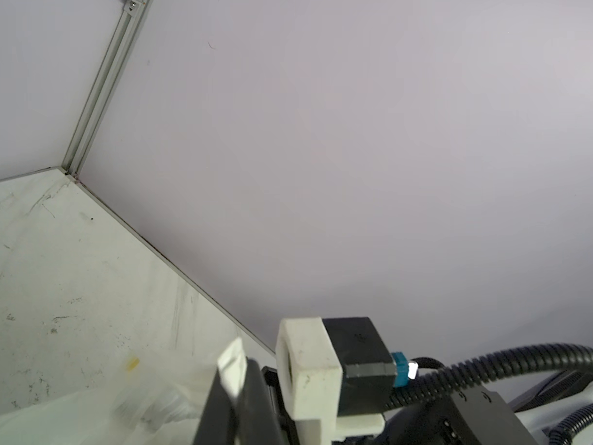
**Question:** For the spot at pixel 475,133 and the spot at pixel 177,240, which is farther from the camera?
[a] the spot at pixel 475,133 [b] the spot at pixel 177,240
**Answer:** b

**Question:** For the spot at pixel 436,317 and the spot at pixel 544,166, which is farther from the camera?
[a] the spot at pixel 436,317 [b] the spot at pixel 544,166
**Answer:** a

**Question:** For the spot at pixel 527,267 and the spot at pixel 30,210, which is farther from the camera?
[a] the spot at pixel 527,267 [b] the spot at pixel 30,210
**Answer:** a

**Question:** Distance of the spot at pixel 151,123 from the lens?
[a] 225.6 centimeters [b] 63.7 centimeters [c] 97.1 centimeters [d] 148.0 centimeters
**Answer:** b

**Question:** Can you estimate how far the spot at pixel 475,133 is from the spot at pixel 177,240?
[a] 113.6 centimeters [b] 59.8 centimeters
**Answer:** b

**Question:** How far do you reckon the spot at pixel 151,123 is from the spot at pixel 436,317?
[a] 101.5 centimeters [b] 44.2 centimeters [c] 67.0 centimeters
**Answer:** c

